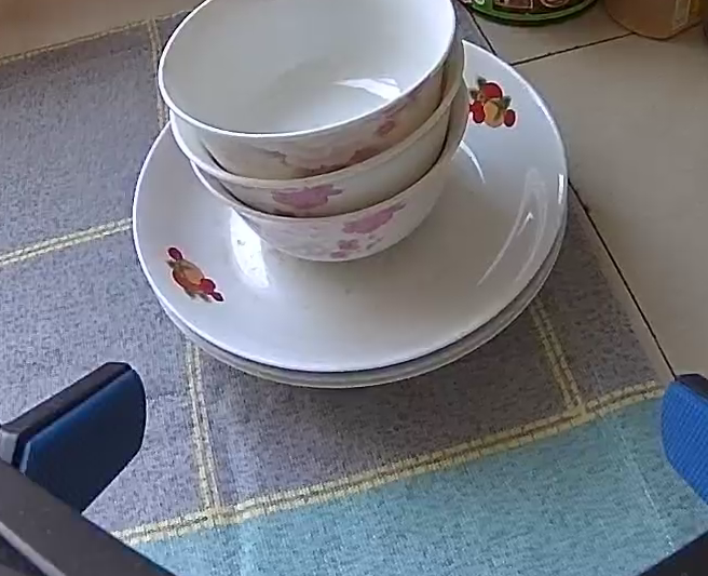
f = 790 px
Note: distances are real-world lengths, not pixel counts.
Straight-line distance, the spot at pixel 519,66 to the spot at pixel 561,568? Answer in a sentence. -> My estimate is 10.0 inches.
What's the distance from my viewpoint to the spot at pixel 367,125? Tell me briefly. -> 9.5 inches.
what is distance of the spot at pixel 561,568 to the camera
Tell me briefly. -> Somewhere near 10.3 inches.
Seen from the camera, which is farther off, the spot at pixel 253,534 or the spot at pixel 42,504? Tell me briefly. -> Probably the spot at pixel 253,534.
Depth reading at the spot at pixel 519,66? Answer in a sentence. -> The camera is 15.7 inches from the spot at pixel 519,66.
How far would I have to move to get from the spot at pixel 210,420 to the spot at pixel 94,136 in a straight line? Tell me briefly. -> Approximately 7.3 inches.
